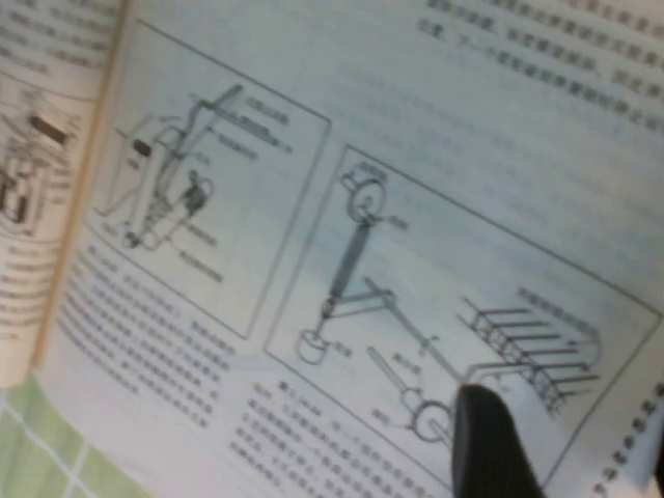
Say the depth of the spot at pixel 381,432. It's roughly 15.9 centimetres from the lens.
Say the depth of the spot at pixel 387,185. It's roughly 15.0 centimetres from the lens.
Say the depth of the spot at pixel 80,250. It's roughly 20.2 centimetres from the lens.
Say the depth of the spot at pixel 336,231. It's roughly 15.9 centimetres from the lens.
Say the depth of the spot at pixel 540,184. It's roughly 13.3 centimetres from the lens.
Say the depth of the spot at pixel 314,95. It's roughly 15.6 centimetres from the lens.
